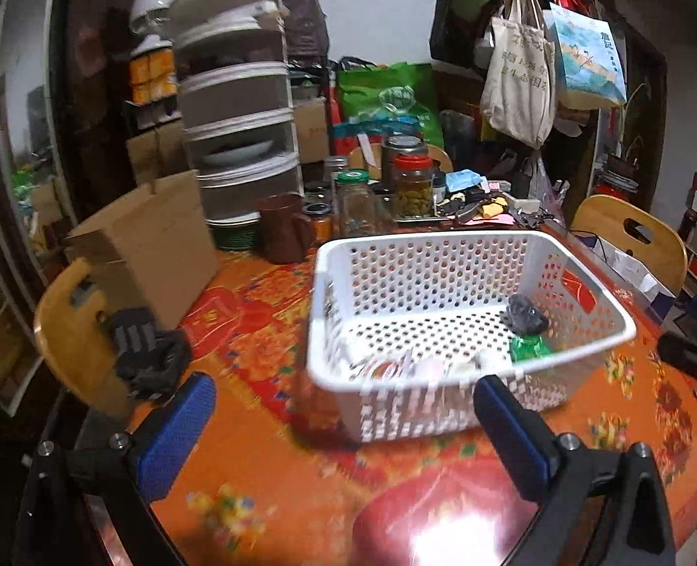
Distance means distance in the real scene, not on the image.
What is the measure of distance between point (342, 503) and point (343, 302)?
236mm

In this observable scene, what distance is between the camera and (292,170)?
0.607 m

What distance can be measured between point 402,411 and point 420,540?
4.94 inches

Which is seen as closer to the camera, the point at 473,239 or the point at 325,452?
the point at 325,452

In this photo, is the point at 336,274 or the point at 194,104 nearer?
the point at 336,274

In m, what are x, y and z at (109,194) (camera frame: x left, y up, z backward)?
(0.824, 0.311, -0.787)

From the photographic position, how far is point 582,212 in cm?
66.6

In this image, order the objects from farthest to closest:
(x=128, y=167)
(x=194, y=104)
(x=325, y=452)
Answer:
(x=128, y=167)
(x=194, y=104)
(x=325, y=452)

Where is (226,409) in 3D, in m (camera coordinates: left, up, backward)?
(0.139, -0.145, -0.309)

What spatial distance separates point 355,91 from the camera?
3.232 feet

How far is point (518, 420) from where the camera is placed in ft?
0.246

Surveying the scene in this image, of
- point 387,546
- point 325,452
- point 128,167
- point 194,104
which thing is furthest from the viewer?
point 128,167

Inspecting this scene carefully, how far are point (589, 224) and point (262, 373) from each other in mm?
889

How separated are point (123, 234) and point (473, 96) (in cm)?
140.1

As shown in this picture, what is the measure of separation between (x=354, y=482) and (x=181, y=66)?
0.724 meters

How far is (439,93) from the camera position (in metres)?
1.074

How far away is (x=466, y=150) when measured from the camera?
3.620ft

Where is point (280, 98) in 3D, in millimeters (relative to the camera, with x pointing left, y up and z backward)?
(131, 362, -509)

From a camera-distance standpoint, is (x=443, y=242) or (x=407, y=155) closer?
(x=443, y=242)

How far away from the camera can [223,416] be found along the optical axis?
0.301 metres

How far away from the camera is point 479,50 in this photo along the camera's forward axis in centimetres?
67.5

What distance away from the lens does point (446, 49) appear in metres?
0.714

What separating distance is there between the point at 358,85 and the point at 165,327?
3.394ft
